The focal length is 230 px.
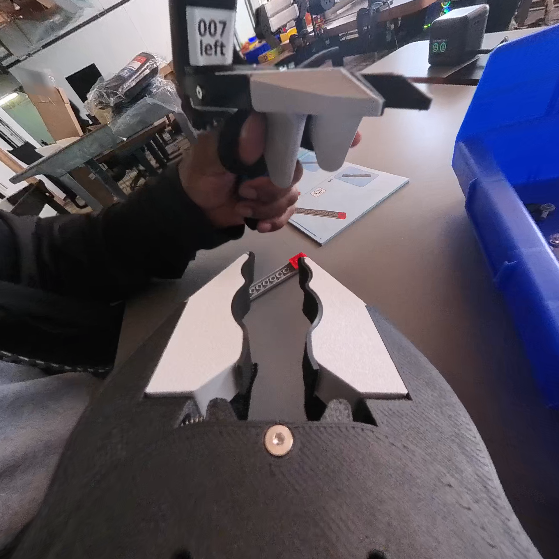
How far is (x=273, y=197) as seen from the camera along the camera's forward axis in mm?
200

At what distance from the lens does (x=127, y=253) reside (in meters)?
0.263

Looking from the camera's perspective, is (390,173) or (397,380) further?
(390,173)

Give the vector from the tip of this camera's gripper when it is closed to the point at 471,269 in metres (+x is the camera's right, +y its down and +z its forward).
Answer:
(0.145, 0.007, 0.022)

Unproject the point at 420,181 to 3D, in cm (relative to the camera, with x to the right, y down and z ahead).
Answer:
(15.3, -10.6, 25.4)

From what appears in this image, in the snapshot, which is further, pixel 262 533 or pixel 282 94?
pixel 282 94

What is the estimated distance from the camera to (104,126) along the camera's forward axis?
4.660ft

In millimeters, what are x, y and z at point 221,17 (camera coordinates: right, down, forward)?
(-41, -185, 166)

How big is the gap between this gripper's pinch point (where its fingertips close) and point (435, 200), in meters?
0.184

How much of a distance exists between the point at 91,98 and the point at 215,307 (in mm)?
1987

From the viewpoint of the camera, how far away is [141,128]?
57.54 inches

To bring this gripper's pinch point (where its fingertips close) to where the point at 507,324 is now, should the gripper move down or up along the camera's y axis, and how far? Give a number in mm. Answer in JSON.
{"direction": "down", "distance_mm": 43}

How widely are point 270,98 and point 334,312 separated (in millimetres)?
105

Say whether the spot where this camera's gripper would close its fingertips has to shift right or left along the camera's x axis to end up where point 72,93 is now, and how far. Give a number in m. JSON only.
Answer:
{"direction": "left", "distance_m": 3.908}

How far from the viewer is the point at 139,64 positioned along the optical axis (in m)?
1.313

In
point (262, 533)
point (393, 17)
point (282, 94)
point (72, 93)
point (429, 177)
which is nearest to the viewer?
point (262, 533)

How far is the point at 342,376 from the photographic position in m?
0.068

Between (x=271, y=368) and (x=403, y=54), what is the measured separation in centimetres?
74.3

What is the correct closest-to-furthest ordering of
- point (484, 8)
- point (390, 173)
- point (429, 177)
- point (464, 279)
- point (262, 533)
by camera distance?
point (262, 533), point (464, 279), point (429, 177), point (390, 173), point (484, 8)

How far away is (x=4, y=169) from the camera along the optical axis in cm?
429.3

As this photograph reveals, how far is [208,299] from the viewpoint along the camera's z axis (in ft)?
0.316

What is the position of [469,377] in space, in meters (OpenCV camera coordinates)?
(0.110, 0.057, 0.136)

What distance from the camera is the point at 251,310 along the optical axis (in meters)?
0.228

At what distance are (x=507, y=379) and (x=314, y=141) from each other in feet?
0.643

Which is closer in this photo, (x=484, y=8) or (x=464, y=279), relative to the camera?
(x=464, y=279)

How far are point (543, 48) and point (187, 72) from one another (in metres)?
0.230

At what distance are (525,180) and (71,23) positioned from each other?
775.1 cm
